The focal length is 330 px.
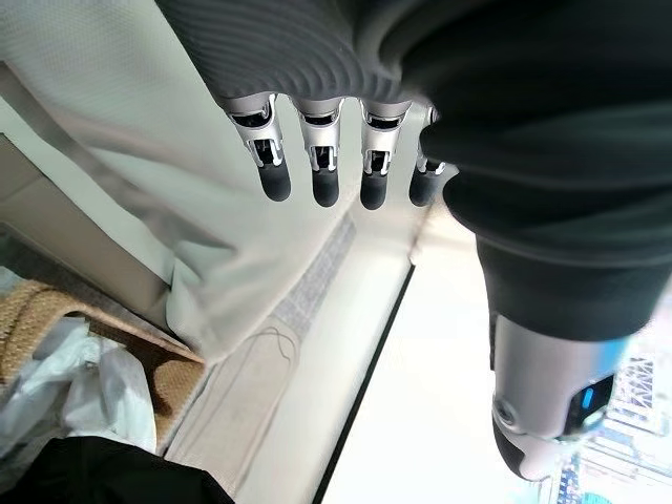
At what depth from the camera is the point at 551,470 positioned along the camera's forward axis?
7.6 centimetres

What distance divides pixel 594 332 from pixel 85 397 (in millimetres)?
582

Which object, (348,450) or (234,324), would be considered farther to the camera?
(348,450)

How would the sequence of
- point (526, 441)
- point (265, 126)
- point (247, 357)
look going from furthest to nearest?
1. point (247, 357)
2. point (265, 126)
3. point (526, 441)

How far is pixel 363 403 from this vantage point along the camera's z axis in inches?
80.45

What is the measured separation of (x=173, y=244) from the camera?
1.445ft

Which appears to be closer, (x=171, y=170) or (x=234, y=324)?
(x=171, y=170)

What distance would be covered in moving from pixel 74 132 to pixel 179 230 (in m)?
0.140

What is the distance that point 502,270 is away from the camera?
6.1 centimetres

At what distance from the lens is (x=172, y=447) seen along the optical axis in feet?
2.812

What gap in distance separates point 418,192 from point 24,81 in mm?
332

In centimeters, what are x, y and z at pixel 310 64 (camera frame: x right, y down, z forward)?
(-0.7, -4.5, 7.2)

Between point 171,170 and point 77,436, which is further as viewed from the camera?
point 77,436

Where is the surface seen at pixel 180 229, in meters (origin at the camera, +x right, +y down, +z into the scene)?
(-0.201, -0.049, 0.406)

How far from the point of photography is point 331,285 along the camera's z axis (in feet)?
4.615

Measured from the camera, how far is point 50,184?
33.3cm

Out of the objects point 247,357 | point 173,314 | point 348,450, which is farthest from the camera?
point 348,450

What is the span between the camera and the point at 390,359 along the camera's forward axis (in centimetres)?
214.9

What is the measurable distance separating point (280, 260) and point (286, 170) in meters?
0.326

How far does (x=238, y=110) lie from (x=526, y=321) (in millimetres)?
99

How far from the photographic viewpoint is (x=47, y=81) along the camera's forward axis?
0.851 ft

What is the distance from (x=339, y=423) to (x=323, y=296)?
96.4 cm

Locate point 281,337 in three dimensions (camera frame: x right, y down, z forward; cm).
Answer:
(-22.0, 24.6, 117.6)
